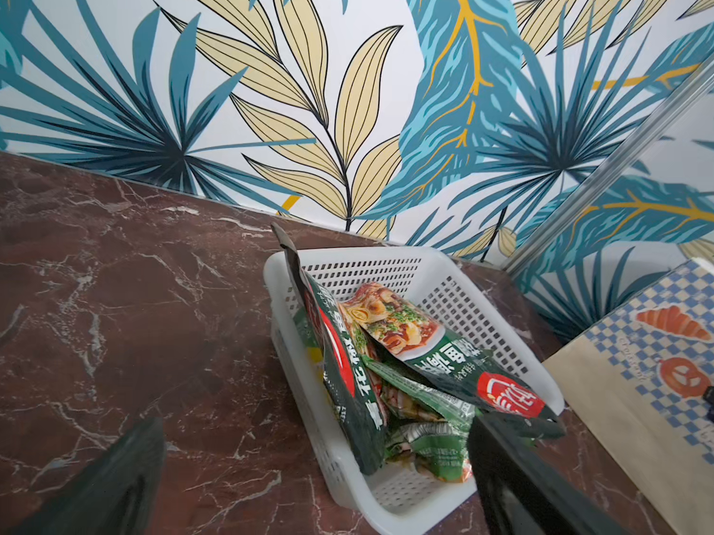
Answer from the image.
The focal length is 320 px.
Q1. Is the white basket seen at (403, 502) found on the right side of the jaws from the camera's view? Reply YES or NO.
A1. YES

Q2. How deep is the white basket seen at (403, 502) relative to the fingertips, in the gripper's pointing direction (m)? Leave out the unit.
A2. 0.084

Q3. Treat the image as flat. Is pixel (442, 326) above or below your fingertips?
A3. above

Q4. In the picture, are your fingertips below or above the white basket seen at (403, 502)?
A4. above

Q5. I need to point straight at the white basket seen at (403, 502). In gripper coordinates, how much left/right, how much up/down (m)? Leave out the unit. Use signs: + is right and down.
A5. [0.073, 0.206]

